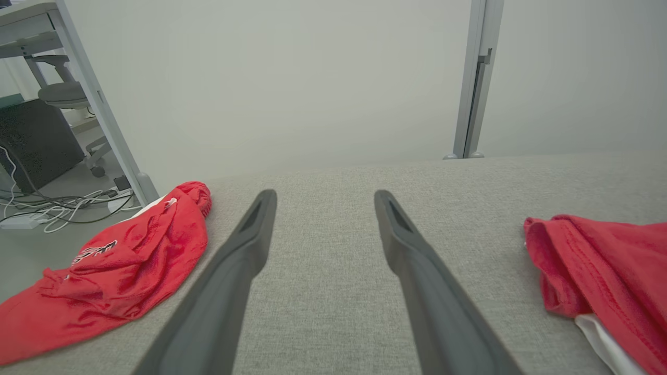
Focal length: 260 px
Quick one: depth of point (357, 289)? It's roughly 8.6 inches from the lens.
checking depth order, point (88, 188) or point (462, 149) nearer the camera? That's point (462, 149).
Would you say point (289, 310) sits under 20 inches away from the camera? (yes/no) Yes.
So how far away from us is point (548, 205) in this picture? Maybe 10.9 inches.
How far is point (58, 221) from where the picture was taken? I'd say 46.7 inches.
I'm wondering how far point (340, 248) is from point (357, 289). Estimated: 2.0 inches.
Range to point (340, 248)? I'd say 10.3 inches.
